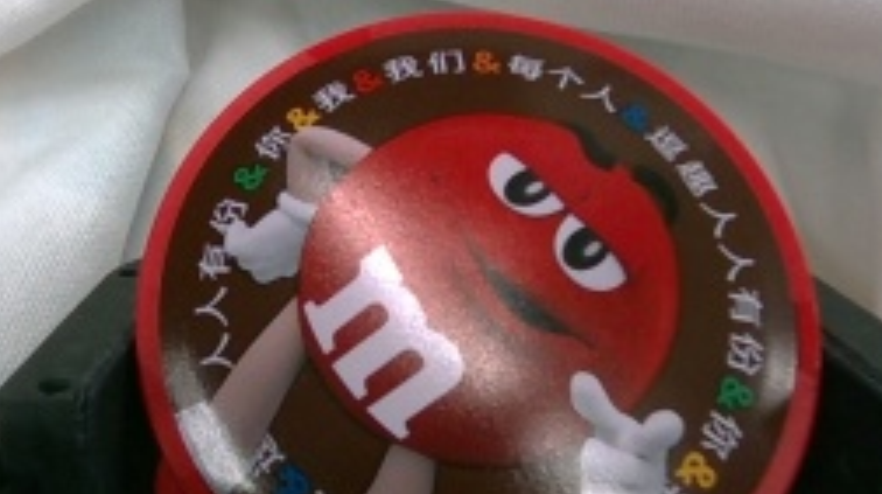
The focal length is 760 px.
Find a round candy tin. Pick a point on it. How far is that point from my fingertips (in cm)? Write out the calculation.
Where the fingertips would meet: at (447, 292), depth ≈ 11.2 cm
Round candy tin: at (477, 303), depth ≈ 5.9 cm
Ahead = object depth − fingertip depth = 5.9 − 11.2 = -5.3 cm
Right of the fingertips ≈ -0.2 cm
Down from the fingertips ≈ -0.2 cm
Straight-line distance = √(ahead² + right² + down²) = √((-5.3)² + (-0.2)² + (-0.2)²) = 5.3 cm
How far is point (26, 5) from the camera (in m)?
0.124
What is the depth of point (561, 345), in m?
0.067
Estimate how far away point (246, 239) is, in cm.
6.2
